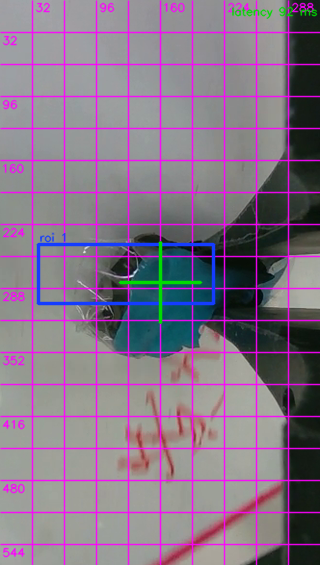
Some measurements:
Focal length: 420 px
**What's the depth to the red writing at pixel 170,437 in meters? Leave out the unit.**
0.170

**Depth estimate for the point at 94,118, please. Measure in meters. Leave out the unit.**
0.117

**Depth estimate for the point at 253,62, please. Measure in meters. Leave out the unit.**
0.153

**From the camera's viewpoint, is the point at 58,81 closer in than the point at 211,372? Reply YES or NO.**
YES

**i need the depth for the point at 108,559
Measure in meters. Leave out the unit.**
0.160

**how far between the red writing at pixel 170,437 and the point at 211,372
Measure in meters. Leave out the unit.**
0.032

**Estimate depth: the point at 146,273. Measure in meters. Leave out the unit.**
0.110

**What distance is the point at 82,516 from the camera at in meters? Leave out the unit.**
0.148

